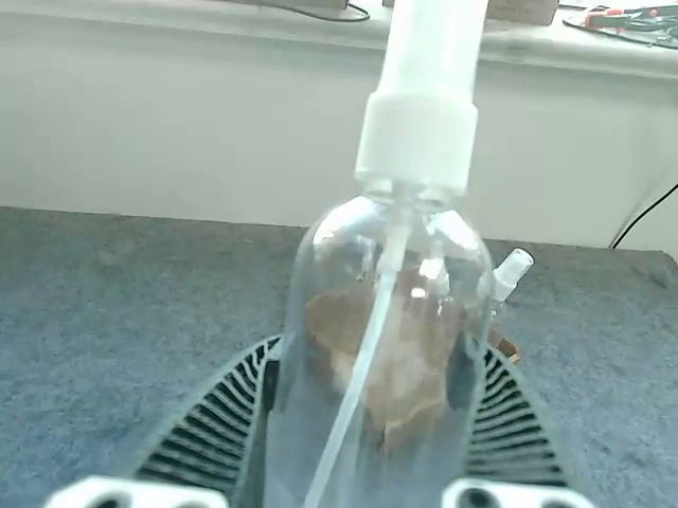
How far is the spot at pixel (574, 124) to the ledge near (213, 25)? Measured in 3D, the distance from the spot at pixel (574, 124) to the ledge near (213, 25) is 45.5 cm.
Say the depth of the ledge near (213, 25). From the look of it, the ledge near (213, 25) is 52.6 cm from the camera.
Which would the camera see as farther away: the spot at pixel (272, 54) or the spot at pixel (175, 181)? Measured from the camera, the farther of the spot at pixel (272, 54) and the spot at pixel (175, 181) is the spot at pixel (175, 181).
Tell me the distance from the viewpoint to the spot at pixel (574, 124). Measured from the camera, the spot at pixel (574, 124) is 61.6 cm away.
